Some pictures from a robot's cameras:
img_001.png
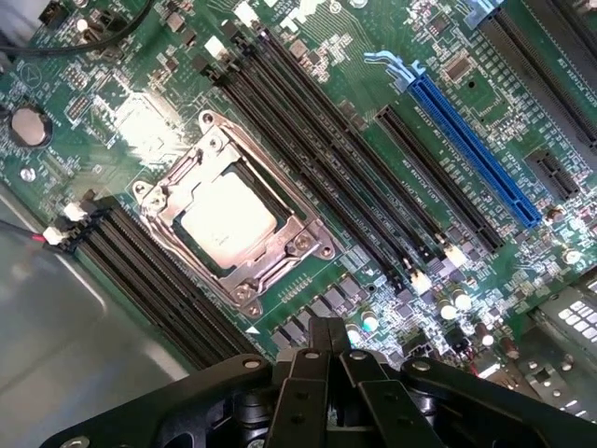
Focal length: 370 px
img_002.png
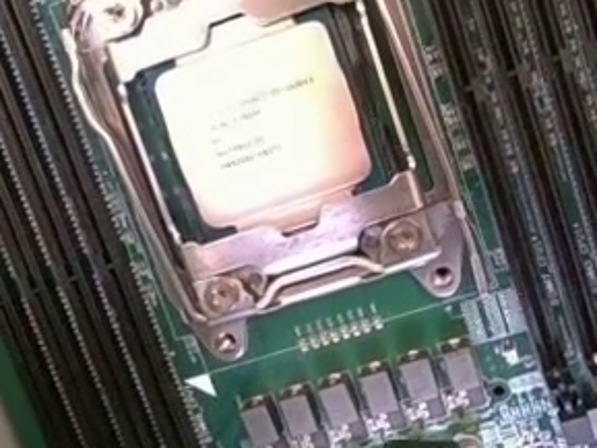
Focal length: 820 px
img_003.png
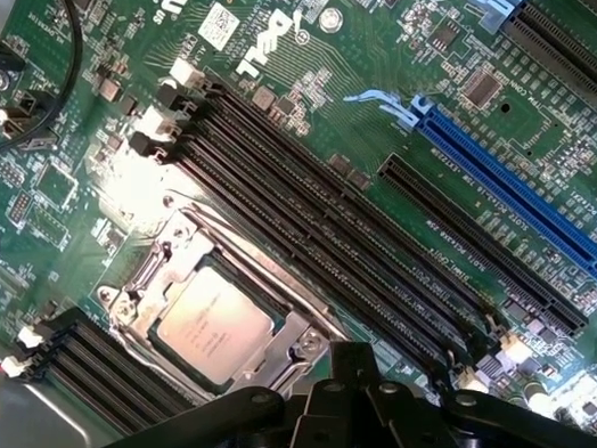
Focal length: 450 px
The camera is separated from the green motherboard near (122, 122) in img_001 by 199 millimetres.
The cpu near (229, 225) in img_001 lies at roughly 196 millimetres from the camera.
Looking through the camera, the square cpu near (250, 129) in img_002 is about 187 millimetres away.
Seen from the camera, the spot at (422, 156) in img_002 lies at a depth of 188 millimetres.
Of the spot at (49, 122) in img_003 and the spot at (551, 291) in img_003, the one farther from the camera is the spot at (49, 122) in img_003.
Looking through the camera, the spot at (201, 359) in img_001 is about 223 millimetres away.
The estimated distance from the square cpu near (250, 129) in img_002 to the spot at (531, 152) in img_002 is 64 millimetres.
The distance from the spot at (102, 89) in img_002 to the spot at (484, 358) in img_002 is 112 millimetres.
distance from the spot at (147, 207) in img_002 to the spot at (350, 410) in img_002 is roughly 69 millimetres
